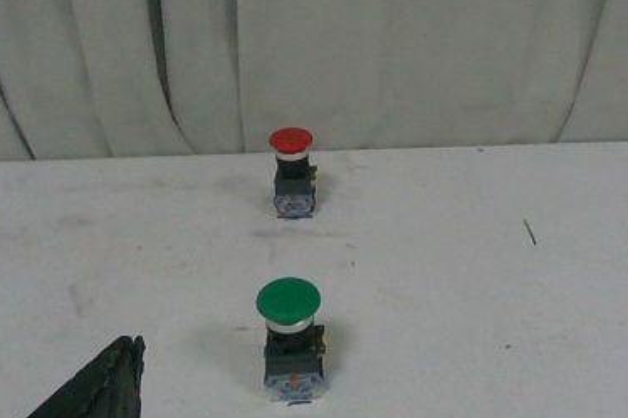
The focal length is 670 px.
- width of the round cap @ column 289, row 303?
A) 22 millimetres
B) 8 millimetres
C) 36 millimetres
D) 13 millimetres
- C)
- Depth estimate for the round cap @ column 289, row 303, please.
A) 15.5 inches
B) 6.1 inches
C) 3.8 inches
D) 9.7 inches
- A)
